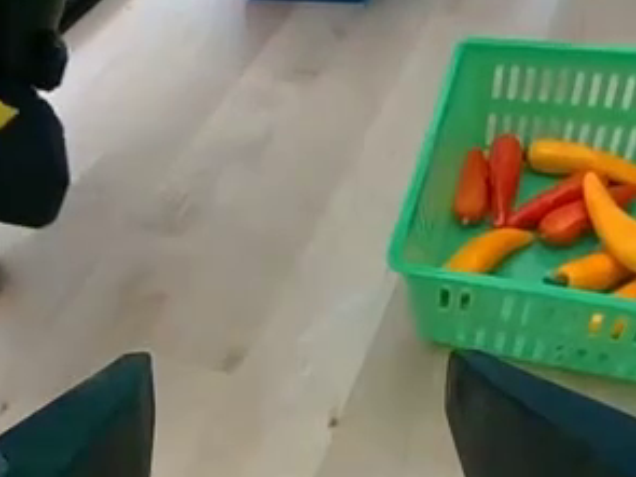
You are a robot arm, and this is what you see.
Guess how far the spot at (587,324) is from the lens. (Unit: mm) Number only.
245
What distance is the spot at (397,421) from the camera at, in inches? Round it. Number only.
10
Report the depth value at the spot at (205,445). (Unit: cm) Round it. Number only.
26
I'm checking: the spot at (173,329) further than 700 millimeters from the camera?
no
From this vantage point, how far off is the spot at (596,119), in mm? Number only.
345
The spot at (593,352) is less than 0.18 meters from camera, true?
no
